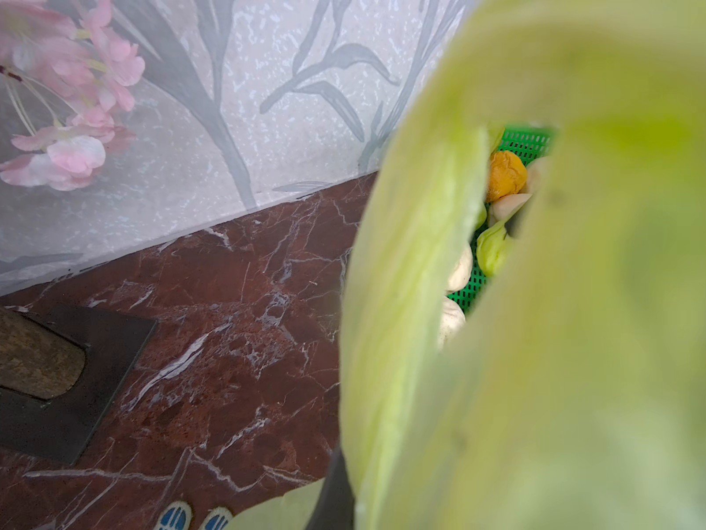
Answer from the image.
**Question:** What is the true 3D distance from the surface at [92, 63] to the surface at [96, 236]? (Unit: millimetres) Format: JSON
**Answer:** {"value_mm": 362}

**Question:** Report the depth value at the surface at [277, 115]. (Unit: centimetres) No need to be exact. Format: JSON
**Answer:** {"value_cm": 42}

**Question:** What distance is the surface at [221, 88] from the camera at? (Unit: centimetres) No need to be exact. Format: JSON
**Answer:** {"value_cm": 37}

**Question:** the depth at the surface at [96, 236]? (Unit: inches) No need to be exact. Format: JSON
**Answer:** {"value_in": 17}

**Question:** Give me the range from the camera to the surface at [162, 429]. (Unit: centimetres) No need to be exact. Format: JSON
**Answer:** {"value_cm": 31}

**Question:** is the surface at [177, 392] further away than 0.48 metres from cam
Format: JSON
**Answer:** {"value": false}

